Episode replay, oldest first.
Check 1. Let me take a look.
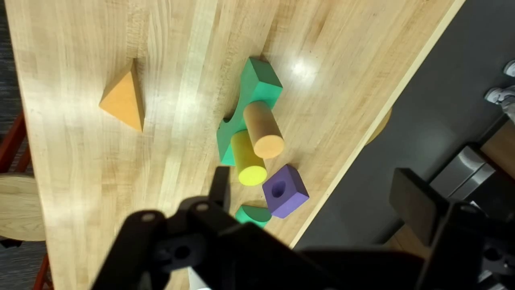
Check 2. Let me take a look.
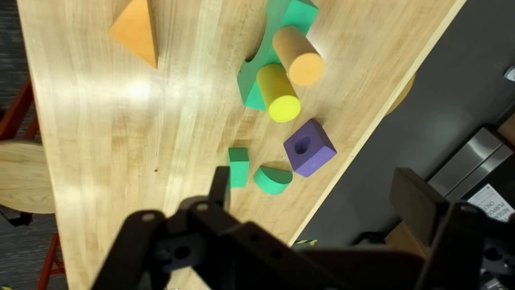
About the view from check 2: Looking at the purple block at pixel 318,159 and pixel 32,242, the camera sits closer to the purple block at pixel 318,159.
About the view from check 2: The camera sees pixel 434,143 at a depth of 2256mm.
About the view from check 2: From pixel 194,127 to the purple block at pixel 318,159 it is 220mm.
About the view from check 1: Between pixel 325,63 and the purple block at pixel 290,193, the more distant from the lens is the purple block at pixel 290,193.
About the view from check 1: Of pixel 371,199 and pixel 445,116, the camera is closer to pixel 445,116.
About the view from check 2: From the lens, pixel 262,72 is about 375mm away.
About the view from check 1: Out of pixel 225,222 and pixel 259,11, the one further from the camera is pixel 259,11.
